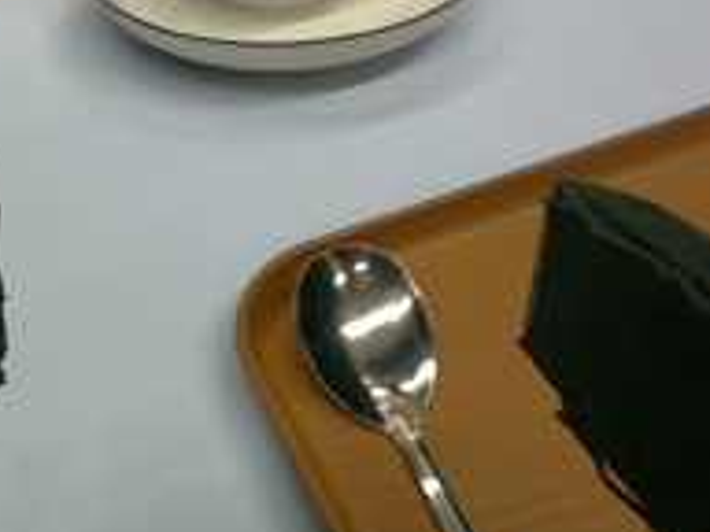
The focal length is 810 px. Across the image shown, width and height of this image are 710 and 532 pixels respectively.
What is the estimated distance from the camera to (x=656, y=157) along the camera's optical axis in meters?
0.292

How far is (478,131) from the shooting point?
0.308 m

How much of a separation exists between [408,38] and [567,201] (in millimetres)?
227

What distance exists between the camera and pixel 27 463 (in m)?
0.204

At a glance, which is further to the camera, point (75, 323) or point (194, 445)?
point (75, 323)

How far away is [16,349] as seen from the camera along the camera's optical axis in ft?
0.750

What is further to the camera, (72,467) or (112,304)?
(112,304)

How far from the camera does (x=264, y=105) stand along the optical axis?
31.5cm

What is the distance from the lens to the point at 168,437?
213 millimetres

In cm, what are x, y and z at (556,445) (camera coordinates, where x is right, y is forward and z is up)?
(4.9, 21.9, -4.4)

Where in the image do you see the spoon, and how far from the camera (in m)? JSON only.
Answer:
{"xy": [360, 330], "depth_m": 0.218}

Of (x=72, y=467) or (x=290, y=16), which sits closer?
(x=72, y=467)

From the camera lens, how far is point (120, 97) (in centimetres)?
31.4

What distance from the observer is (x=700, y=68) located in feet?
1.117

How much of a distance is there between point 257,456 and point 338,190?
10.5cm

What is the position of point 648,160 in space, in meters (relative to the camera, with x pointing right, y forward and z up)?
(0.096, 0.292, 0.036)

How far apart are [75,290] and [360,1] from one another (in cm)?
18.9

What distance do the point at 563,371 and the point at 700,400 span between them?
0.072 feet
